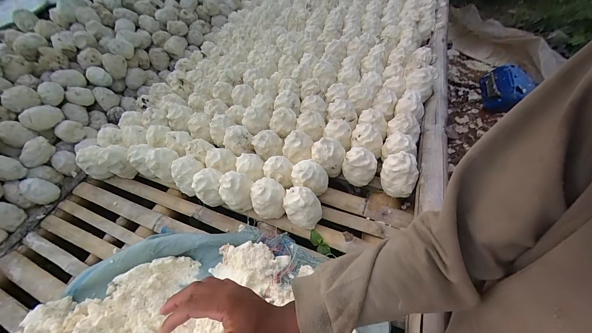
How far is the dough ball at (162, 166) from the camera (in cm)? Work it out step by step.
Endpoints: (165, 147), (165, 181)
Real size ≈ 9.8 cm
Size in the image = 181 - 147 = 34 px
Focal length ≈ 250 px
Depth = focal length * real size / size in the image = 250 * 9.8 / 34 = 72.1 cm
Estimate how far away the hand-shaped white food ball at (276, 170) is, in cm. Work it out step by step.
Endpoints: (283, 156), (283, 186)
Real size ≈ 8.2 cm
Size in the image = 186 - 156 = 30 px
Depth = focal length * real size / size in the image = 250 * 8.2 / 30 = 68.3 cm
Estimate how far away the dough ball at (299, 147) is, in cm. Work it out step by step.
Endpoints: (294, 130), (294, 164)
Real size ≈ 9.5 cm
Size in the image = 164 - 130 = 34 px
Depth = focal length * real size / size in the image = 250 * 9.5 / 34 = 69.9 cm
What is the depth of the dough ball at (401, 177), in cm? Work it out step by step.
Endpoints: (401, 151), (401, 197)
Real size ≈ 11.6 cm
Size in the image = 197 - 151 = 46 px
Depth = focal length * real size / size in the image = 250 * 11.6 / 46 = 63.0 cm
